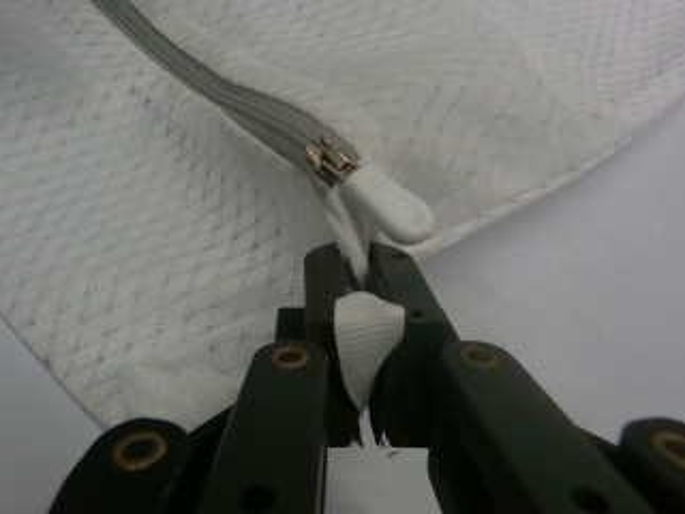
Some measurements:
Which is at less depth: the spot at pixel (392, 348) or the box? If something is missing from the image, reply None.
None
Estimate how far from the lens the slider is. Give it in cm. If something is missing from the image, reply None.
11.3
